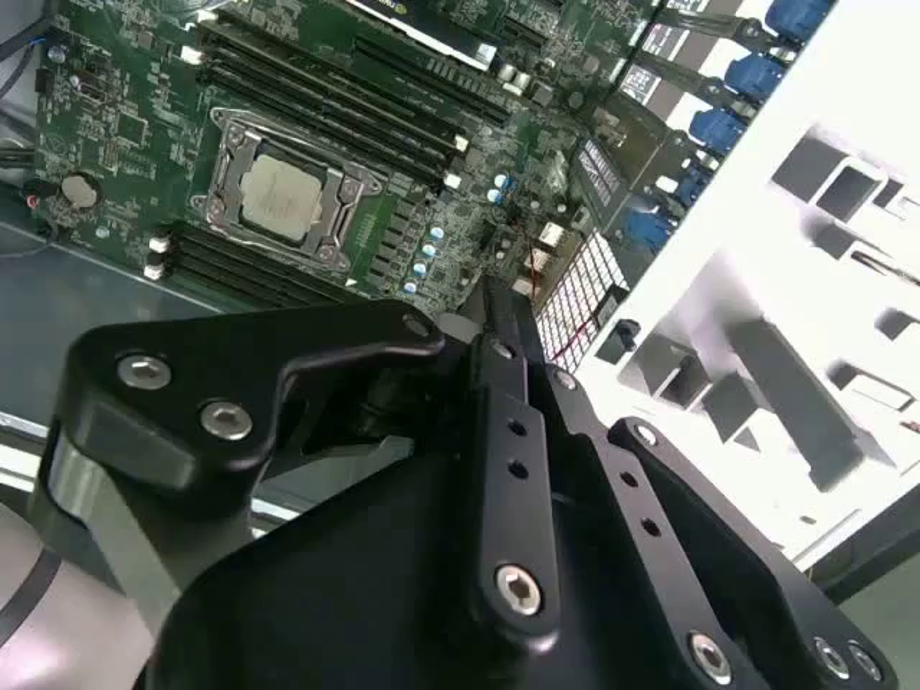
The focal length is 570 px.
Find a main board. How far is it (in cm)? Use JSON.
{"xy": [250, 154], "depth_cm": 32.4}
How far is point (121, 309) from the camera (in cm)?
36.5
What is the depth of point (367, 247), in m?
0.358
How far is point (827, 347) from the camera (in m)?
0.396
